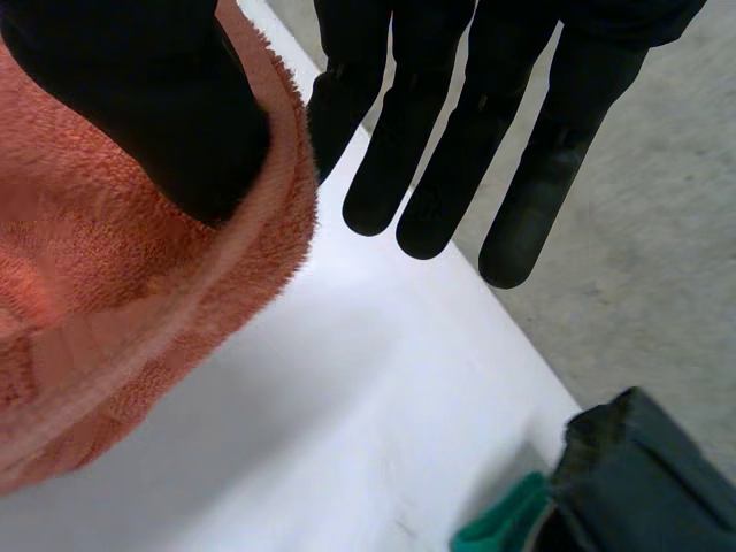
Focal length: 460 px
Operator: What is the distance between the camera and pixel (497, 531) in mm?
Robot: About 317 millimeters from the camera.
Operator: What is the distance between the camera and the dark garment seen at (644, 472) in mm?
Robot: About 231 millimeters from the camera.
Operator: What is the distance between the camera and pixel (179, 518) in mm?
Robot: About 211 millimeters from the camera.
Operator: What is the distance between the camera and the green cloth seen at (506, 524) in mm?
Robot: About 319 millimeters from the camera.
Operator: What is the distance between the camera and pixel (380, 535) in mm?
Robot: About 281 millimeters from the camera.
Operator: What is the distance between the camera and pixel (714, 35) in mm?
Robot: About 456 millimeters from the camera.
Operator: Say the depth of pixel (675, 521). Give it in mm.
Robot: Roughly 212 millimeters from the viewpoint.
